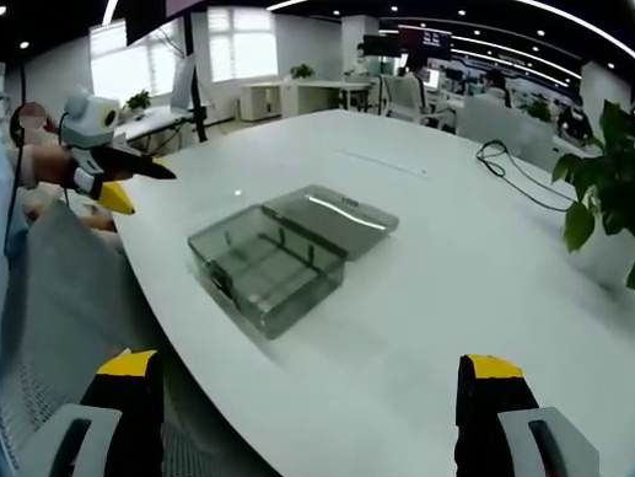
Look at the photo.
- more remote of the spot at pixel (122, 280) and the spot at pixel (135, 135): spot at pixel (135, 135)
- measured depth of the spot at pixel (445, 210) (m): 0.429
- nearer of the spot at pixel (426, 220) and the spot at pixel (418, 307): spot at pixel (418, 307)
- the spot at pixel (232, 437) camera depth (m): 0.164
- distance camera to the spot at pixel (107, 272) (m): 0.265
